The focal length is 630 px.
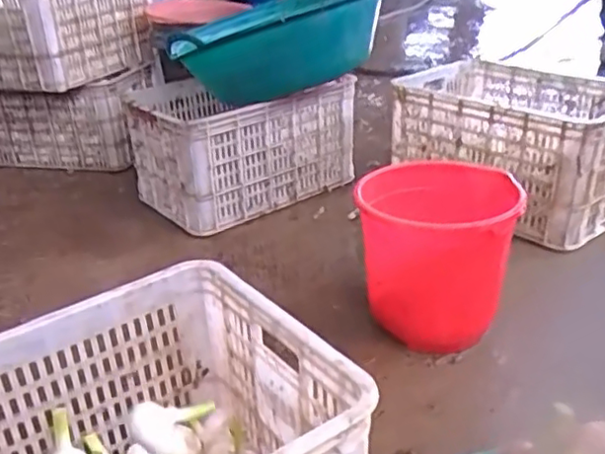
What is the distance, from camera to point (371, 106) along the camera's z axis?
2874mm

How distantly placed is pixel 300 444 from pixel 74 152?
175.4cm

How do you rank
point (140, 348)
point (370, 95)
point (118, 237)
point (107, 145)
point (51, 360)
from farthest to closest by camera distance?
point (370, 95) → point (107, 145) → point (118, 237) → point (140, 348) → point (51, 360)

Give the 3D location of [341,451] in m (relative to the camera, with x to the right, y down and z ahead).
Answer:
(0.036, 0.204, 0.576)

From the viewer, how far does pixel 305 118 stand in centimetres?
163.2

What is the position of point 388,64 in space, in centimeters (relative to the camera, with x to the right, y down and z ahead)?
(37.3, -70.6, 276.4)

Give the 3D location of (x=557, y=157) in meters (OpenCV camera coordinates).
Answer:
(0.531, -0.145, 1.341)

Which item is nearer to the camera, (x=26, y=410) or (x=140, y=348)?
(x=26, y=410)

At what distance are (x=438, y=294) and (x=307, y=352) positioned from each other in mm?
463

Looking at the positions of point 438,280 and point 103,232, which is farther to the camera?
point 103,232

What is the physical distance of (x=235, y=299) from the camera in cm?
80.2

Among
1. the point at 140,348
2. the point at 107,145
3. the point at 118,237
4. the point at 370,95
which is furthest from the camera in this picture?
the point at 370,95

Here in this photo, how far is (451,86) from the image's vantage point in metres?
1.766

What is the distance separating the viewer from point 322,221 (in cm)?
162.4

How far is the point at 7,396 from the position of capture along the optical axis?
732 millimetres

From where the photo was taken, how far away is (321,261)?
5.167ft

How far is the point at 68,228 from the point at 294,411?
4.302ft

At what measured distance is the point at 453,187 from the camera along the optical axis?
1.202 m

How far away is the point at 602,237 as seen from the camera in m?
1.457

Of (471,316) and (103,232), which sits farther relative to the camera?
(103,232)

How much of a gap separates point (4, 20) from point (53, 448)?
140.5 cm

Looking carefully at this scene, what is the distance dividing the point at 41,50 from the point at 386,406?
146.9cm

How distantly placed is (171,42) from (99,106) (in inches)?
20.73
